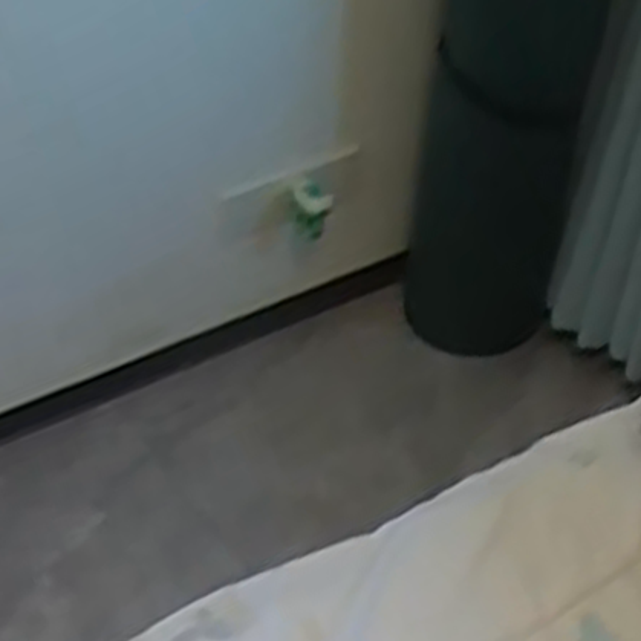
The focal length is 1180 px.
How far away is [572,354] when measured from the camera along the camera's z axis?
206.3 centimetres

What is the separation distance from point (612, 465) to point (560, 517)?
0.277 feet

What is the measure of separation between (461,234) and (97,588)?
0.86 meters

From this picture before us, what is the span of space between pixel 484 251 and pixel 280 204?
0.38 metres

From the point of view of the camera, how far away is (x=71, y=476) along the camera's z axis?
1.73 metres

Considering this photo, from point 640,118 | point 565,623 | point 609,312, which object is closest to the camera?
point 565,623

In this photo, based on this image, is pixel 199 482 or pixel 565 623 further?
pixel 199 482

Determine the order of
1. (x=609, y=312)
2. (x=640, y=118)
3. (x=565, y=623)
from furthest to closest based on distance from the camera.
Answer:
(x=609, y=312) → (x=640, y=118) → (x=565, y=623)

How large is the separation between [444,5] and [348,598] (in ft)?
3.48

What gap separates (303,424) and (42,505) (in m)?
0.45

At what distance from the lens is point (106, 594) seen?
1597 mm

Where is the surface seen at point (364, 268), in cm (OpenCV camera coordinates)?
(7.7, -9.1, 207.1)

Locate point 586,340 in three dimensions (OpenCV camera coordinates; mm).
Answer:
(444, 33, 2003)

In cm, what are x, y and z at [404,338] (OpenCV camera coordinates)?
(14.8, 3.3, 210.2)

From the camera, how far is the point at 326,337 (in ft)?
6.78

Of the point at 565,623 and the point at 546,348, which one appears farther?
the point at 546,348

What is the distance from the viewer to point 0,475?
5.643 feet

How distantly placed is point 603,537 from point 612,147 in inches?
35.19

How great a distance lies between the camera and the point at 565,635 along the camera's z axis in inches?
38.18

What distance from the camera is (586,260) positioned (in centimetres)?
191.3

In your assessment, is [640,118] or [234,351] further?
[234,351]

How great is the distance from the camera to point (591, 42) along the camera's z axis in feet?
5.92

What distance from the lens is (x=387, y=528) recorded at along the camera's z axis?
105.7 cm
